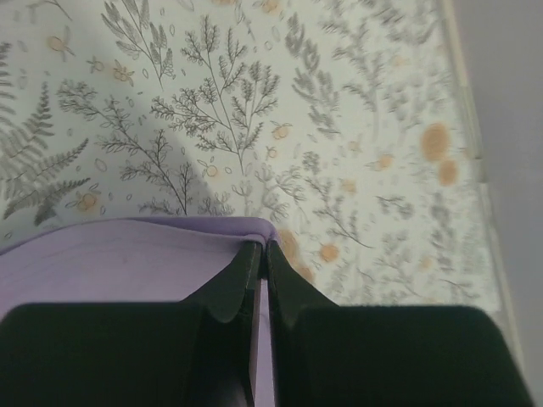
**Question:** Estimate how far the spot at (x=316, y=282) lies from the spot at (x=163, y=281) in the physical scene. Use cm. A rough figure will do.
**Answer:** about 16 cm

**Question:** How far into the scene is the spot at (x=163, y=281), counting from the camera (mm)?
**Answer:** about 223 mm

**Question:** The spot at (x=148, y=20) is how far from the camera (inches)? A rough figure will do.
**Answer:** about 9 in

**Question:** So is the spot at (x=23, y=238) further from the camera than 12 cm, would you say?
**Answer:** yes

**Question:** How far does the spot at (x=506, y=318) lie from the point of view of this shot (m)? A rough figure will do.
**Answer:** about 0.46 m

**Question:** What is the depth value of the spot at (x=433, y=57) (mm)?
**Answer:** about 324 mm

